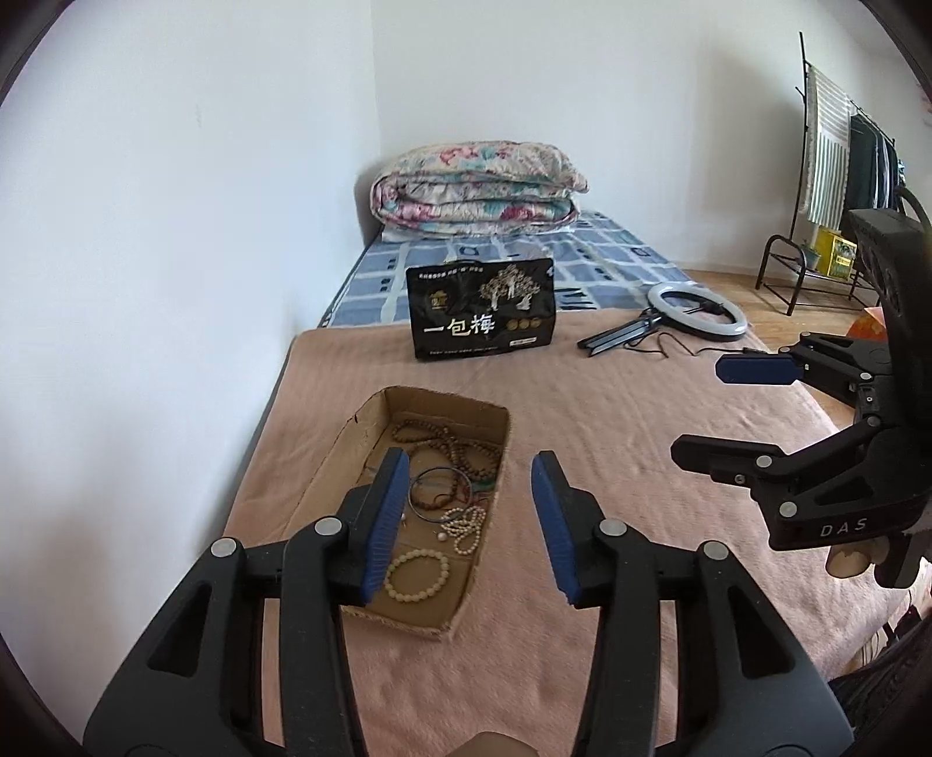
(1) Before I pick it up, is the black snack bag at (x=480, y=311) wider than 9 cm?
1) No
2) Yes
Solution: 2) Yes
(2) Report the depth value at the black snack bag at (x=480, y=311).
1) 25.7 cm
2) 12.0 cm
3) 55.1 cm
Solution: 3) 55.1 cm
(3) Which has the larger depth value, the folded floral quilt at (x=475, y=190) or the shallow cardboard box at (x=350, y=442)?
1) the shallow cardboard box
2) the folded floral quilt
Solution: 2) the folded floral quilt
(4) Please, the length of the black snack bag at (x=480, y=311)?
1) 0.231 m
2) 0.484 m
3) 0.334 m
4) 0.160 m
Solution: 1) 0.231 m
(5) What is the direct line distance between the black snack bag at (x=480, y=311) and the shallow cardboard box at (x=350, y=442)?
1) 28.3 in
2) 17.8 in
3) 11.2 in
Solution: 3) 11.2 in
